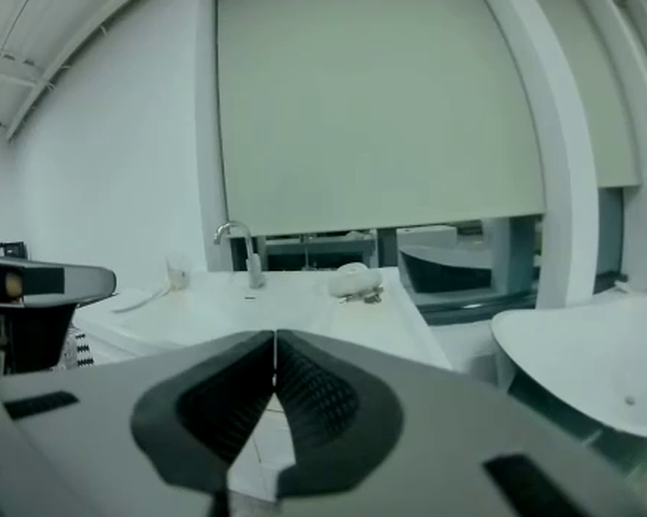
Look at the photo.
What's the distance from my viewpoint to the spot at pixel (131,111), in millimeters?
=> That's 754 mm.
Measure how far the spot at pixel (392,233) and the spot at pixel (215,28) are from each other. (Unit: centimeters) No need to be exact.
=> Roughly 148 cm.
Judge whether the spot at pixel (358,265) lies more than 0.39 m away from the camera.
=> yes
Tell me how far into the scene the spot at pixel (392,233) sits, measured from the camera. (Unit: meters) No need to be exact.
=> The spot at pixel (392,233) sits about 0.97 m away.
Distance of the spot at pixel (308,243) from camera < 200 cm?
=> yes
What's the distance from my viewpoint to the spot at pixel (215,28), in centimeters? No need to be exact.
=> The depth is 74 cm.
